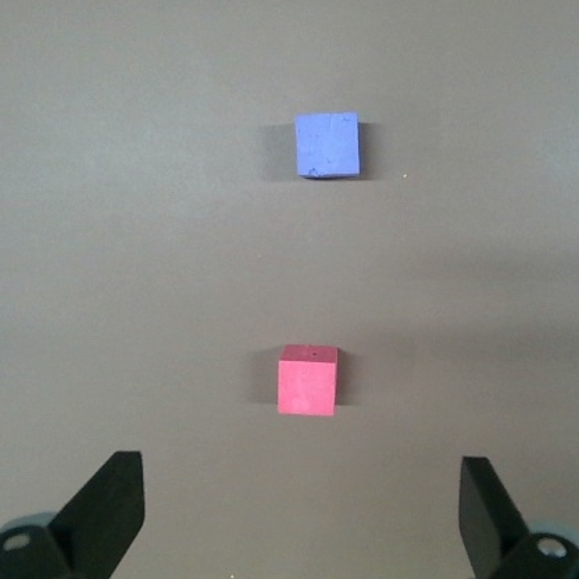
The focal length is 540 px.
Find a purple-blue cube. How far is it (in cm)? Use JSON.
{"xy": [326, 138], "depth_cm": 52.4}
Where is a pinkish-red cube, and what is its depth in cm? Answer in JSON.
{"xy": [308, 367], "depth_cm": 56.1}
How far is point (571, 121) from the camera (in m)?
0.569
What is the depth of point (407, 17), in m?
0.558
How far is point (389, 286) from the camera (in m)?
0.604
